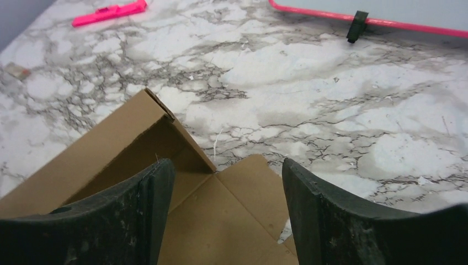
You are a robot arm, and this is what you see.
Fingertips to the cardboard at x=228, y=216, what's the distance, in cm? Reply in plain English. Straight-line range from the fingertips to the cardboard at x=228, y=216: 9.2 centimeters.
